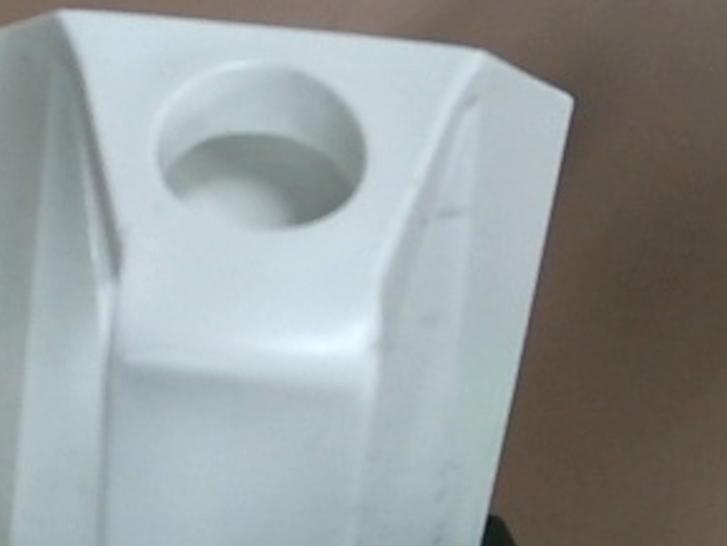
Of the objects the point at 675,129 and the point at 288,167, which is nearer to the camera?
the point at 288,167

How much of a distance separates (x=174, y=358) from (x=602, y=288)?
548 millimetres

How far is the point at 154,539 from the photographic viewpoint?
10.1 centimetres

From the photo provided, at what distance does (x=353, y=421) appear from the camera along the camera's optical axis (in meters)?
0.099

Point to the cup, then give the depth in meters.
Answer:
(265, 441), 0.098 meters

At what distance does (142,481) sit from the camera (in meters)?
0.098

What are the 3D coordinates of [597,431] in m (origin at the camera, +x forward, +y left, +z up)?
(0.598, -0.138, -0.094)

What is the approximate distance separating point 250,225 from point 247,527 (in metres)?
0.032

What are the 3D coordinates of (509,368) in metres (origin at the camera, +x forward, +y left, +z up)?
(0.123, -0.018, -0.012)

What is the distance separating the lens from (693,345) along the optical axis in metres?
0.628

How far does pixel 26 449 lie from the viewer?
0.108m

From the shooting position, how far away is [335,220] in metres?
0.101

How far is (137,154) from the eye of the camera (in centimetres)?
10.1

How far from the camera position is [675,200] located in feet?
2.110

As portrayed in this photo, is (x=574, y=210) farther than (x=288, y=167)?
Yes

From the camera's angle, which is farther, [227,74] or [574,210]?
[574,210]
